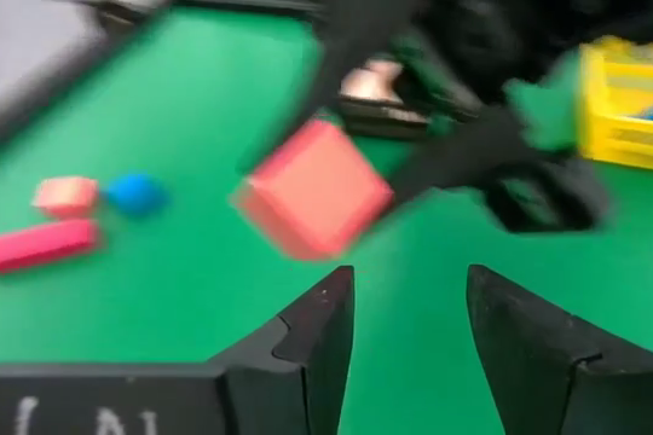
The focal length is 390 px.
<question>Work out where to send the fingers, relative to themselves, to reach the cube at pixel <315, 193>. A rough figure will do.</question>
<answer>Move the gripper 1 inch left, 1 inch up and 0 inches forward.</answer>
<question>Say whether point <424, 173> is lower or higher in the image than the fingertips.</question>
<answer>Point <424, 173> is higher in the image.</answer>
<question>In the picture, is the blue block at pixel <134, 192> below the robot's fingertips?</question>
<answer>No.</answer>
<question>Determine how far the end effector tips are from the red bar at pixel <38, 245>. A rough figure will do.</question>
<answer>12 inches, roughly.</answer>
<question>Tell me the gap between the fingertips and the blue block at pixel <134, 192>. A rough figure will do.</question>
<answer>My estimate: 11 inches.</answer>
